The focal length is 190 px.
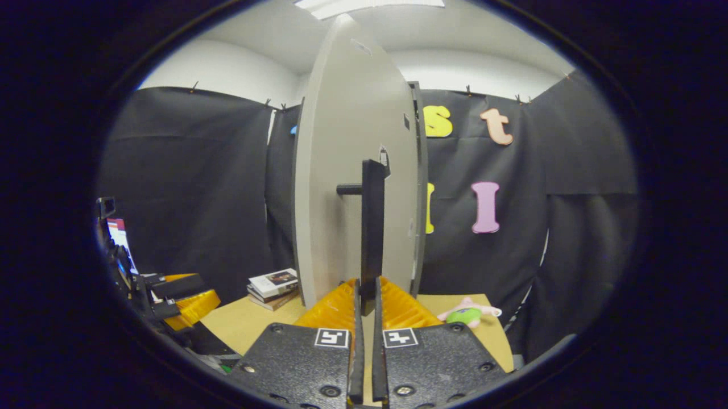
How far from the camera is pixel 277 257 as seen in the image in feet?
3.85

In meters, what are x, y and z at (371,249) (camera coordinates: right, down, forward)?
(0.004, 0.031, 0.118)

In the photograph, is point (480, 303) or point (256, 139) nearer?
point (480, 303)

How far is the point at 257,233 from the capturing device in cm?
110.0

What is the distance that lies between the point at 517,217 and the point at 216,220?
6.003ft

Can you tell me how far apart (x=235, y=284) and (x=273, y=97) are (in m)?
1.84

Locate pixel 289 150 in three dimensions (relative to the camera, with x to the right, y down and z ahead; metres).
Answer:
(-0.527, -0.462, 1.139)

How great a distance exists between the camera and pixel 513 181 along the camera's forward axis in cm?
74.5

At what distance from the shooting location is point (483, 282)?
832mm

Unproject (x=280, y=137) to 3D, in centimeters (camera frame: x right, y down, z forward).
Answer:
(-64.0, -60.3, 117.0)

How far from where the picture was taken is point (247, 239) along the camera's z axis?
3.367 feet

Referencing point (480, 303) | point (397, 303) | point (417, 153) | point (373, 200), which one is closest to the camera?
point (397, 303)

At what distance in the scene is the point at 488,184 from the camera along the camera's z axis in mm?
807

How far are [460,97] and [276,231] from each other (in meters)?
1.60

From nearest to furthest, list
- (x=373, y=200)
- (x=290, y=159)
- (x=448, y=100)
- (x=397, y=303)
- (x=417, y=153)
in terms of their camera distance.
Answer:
(x=397, y=303) < (x=373, y=200) < (x=417, y=153) < (x=448, y=100) < (x=290, y=159)

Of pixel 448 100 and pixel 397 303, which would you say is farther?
pixel 448 100

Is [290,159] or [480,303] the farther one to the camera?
[290,159]

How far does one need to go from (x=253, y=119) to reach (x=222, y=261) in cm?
118.0

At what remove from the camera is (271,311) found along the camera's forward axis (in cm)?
59.2

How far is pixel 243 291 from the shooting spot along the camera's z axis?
3.058ft

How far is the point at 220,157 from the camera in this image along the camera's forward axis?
93.6 cm

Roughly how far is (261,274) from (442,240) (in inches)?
48.93

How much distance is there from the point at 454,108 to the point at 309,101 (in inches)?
44.35
